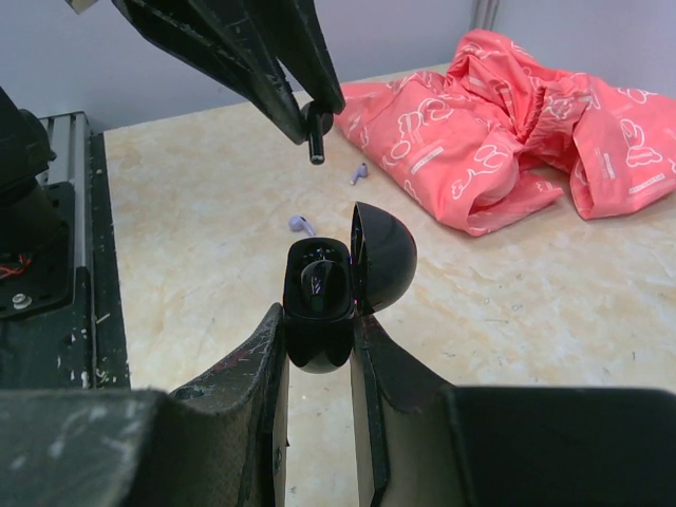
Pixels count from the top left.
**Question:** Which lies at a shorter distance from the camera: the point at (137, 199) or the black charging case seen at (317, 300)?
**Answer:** black charging case seen at (317, 300)

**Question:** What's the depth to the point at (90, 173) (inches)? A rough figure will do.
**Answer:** 21

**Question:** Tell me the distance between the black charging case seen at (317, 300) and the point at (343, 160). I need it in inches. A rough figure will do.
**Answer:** 17

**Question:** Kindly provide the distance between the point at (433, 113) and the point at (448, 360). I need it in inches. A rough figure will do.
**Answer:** 11

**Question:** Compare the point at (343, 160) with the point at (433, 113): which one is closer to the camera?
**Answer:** point at (433, 113)

